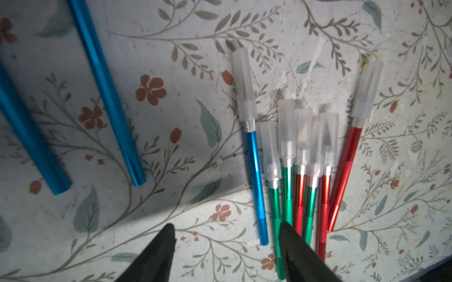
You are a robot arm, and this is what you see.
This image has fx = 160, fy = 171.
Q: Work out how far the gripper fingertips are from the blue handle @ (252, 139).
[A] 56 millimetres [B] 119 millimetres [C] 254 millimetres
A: A
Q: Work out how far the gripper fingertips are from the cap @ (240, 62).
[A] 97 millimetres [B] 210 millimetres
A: A
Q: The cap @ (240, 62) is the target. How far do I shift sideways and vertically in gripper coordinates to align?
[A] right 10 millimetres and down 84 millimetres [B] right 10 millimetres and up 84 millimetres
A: B
